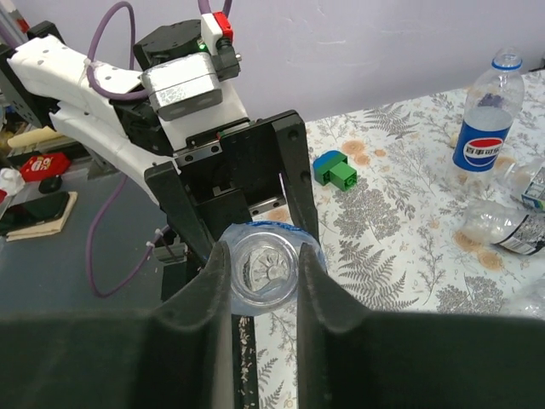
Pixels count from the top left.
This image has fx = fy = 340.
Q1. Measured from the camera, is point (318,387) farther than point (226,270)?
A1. No

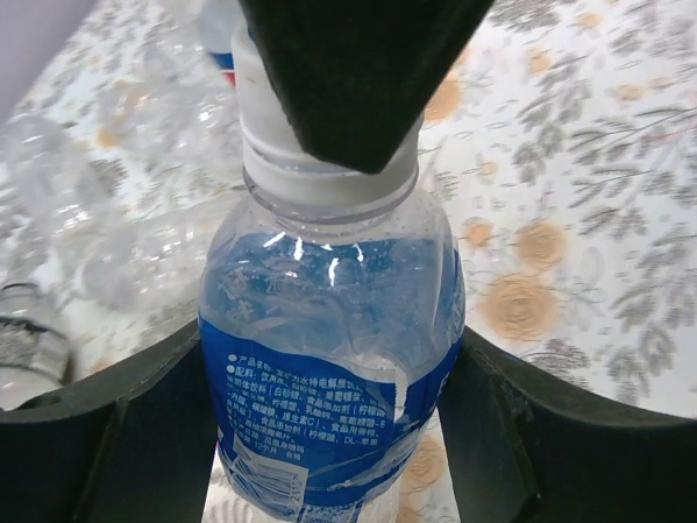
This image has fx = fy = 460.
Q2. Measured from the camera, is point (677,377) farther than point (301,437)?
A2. Yes

